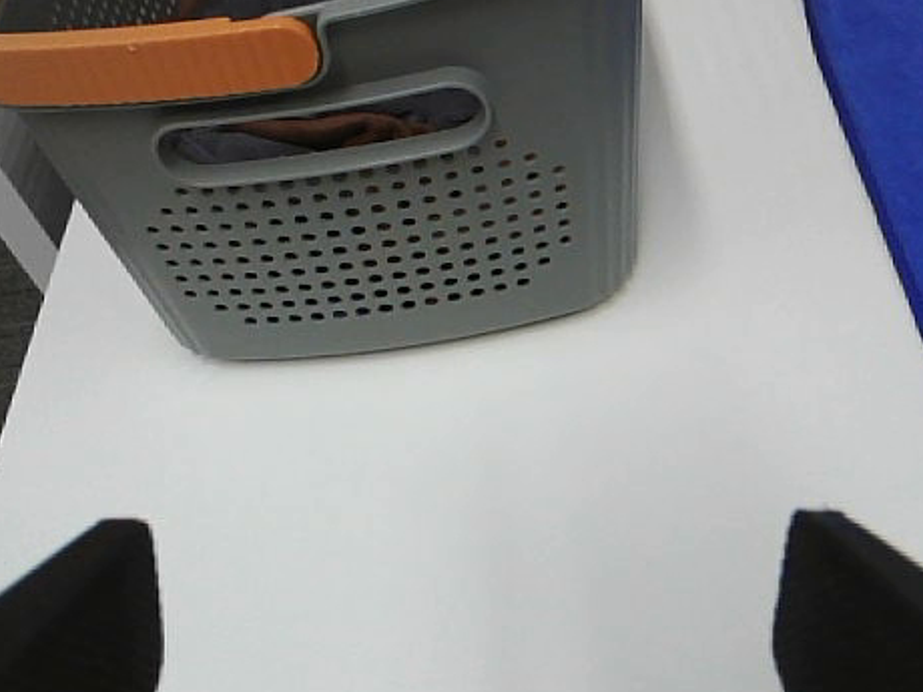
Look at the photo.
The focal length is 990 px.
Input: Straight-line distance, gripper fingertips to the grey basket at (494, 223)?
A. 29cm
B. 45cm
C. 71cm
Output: A
